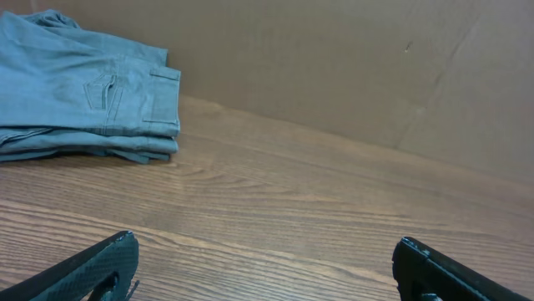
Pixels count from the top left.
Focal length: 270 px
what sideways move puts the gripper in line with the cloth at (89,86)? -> 25.4 centimeters to the left
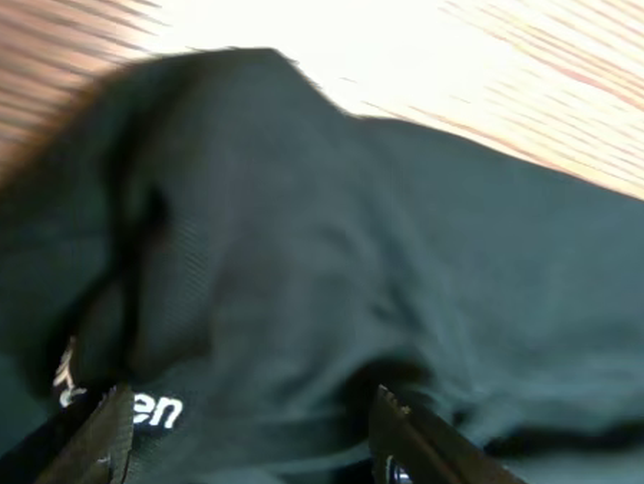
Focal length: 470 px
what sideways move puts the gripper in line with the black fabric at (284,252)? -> 1.0 centimeters to the right
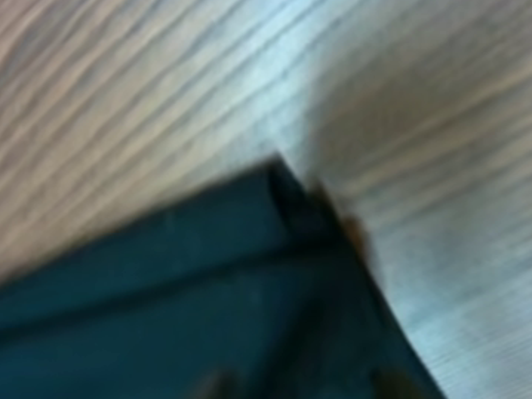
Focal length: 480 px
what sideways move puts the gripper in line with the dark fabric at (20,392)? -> 15.6 centimeters to the left
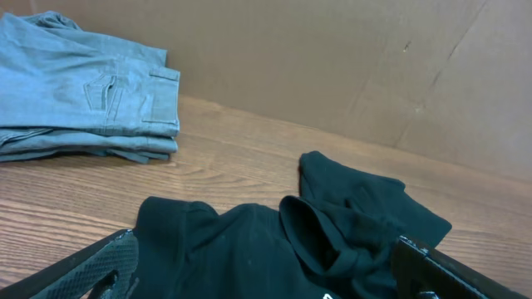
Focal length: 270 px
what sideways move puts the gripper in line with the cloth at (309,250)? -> 4.3 centimeters to the right
